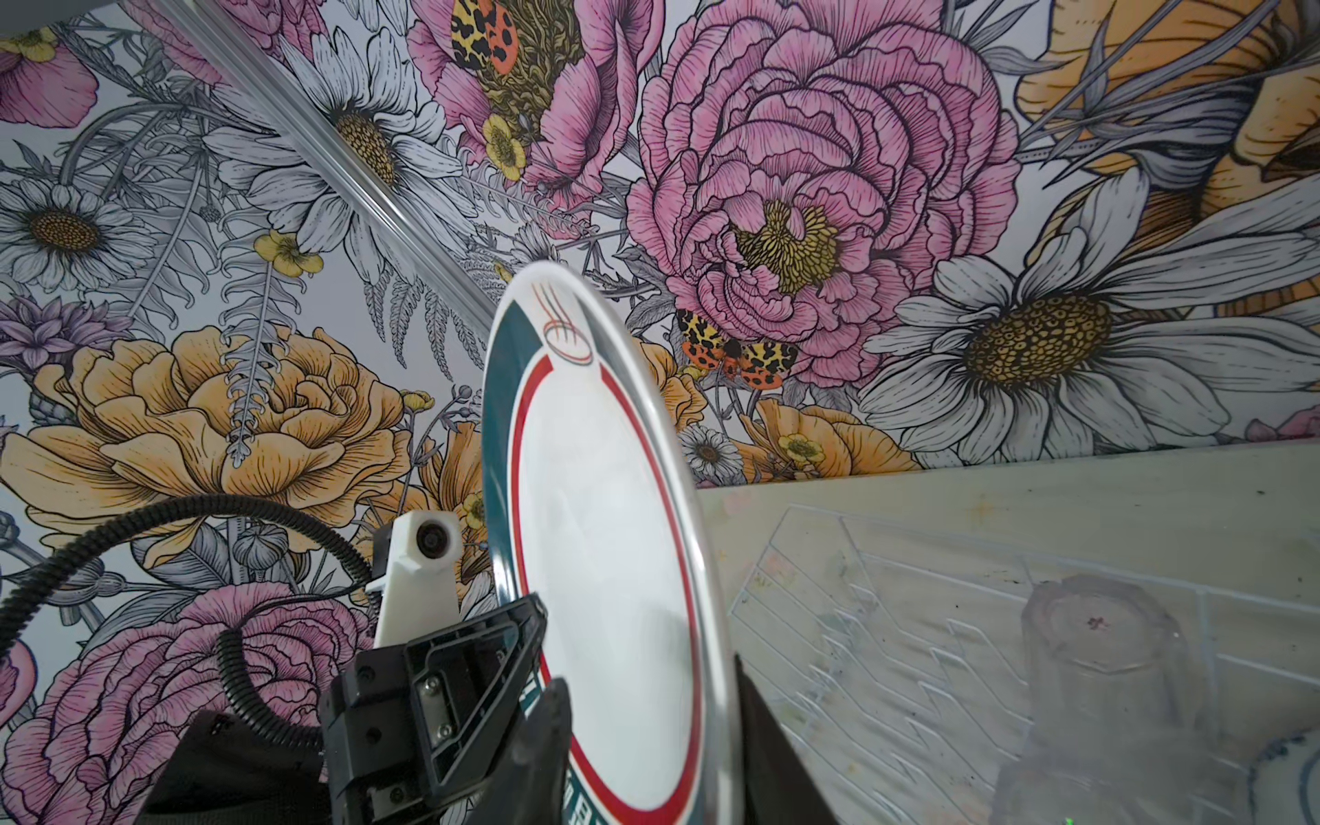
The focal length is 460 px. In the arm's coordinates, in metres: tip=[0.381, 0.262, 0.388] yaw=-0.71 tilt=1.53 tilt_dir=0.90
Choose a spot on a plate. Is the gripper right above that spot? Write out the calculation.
Plate: at (607, 607)
Spot straight below the gripper: below the image
Gap right in the image ≈ -0.031 m
Gap up in the image ≈ 0.051 m
Image right, in the arm's axes = (cos(yaw), sin(yaw)) = (cos(-0.71), sin(-0.71)) = (0.758, -0.652)
Image up, in the arm's axes = (-sin(yaw), cos(yaw)) = (0.652, 0.758)
Move = gap right * image right + gap up * image up = -0.031 * (0.758, -0.652) + 0.051 * (0.652, 0.758) = (0.010, 0.059) m
New position = tip + move = (0.381, 0.262) + (0.010, 0.059) = (0.391, 0.321) m
Length of the move = sqrt(0.010^2 + 0.059^2) = 0.060 m
Lined up (within 0.02 m)? 0.060 >= 0.02, so no
